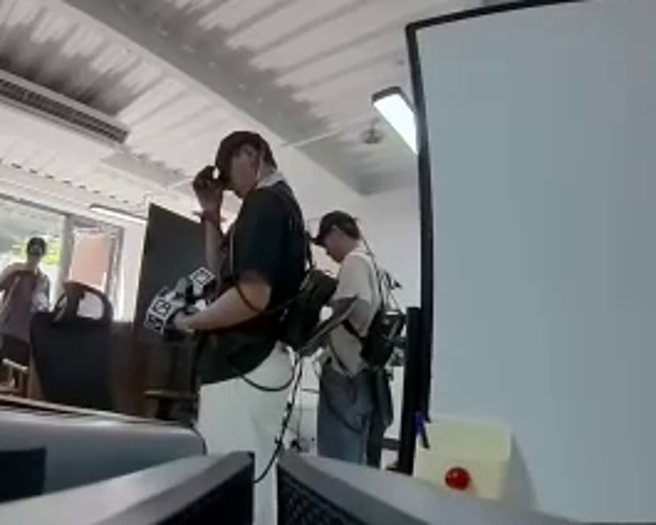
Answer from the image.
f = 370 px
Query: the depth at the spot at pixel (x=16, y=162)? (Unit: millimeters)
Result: 3456 mm.
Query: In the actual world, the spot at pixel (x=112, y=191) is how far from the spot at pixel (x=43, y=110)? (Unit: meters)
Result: 2.50 m.
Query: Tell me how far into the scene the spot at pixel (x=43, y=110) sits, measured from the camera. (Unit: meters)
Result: 2.14 m.
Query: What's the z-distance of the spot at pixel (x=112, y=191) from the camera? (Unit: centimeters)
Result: 448 cm.
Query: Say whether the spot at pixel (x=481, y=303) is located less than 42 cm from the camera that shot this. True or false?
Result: False.
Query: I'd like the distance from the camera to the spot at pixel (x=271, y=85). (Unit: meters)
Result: 2.58 m.
